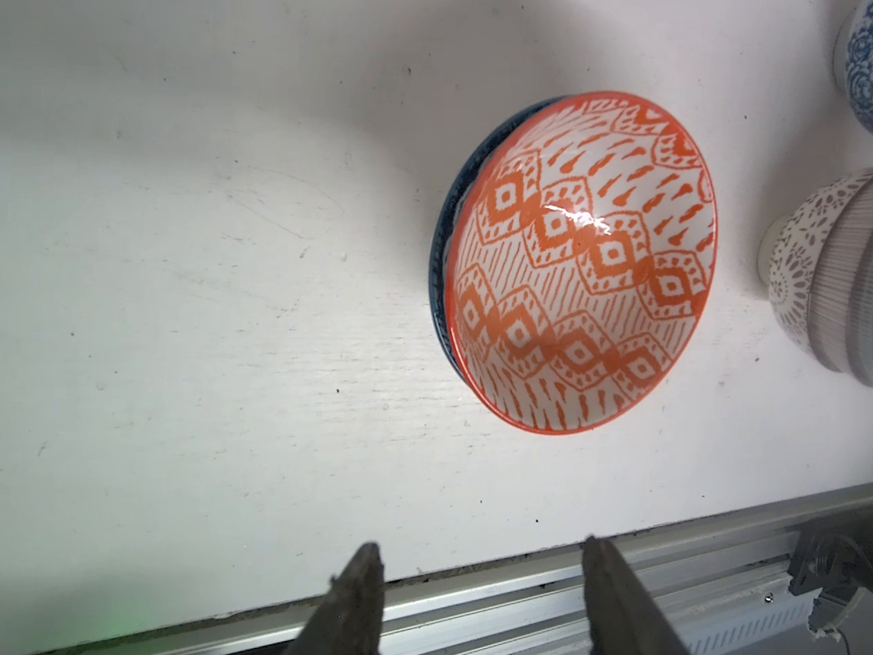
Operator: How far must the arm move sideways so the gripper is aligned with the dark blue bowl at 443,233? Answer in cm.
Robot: Left by 1.5 cm.
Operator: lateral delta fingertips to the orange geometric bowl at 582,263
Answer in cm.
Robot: Right by 4.4 cm.
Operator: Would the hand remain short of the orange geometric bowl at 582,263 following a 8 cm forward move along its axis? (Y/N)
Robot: Y.
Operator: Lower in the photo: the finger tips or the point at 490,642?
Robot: The point at 490,642.
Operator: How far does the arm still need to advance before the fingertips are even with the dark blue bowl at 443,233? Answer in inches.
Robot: About 3.3 in.
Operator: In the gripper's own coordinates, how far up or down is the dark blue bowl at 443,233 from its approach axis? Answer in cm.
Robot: Up by 3.6 cm.
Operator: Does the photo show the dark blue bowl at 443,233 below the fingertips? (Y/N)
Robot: N.
